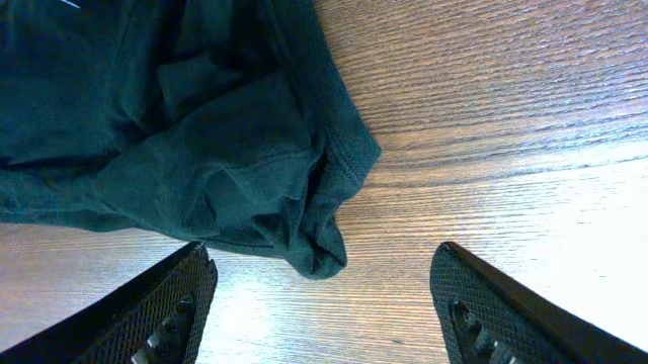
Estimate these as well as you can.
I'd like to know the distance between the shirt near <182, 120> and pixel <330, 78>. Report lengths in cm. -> 8.8 cm
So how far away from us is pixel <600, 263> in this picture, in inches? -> 6.0 in
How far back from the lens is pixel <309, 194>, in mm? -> 177 mm
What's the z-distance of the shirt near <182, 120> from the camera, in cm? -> 18.6 cm
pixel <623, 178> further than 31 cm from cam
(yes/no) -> no
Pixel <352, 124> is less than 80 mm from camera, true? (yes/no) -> no
